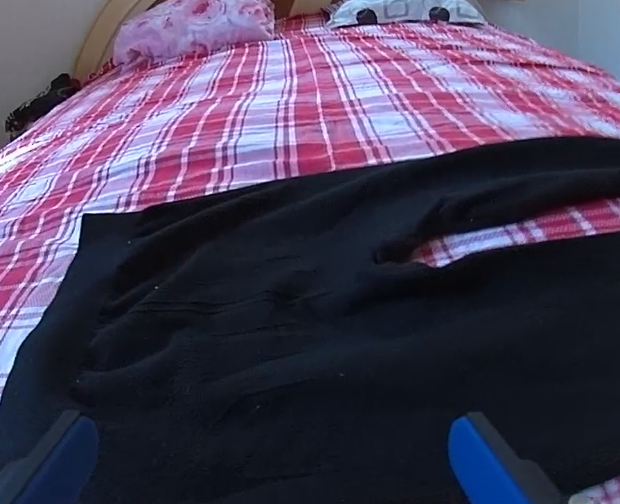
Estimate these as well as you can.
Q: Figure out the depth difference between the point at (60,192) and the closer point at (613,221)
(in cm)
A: 21.8 cm
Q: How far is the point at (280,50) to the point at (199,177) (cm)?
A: 77.3 cm
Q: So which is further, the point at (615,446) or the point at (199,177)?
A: the point at (199,177)
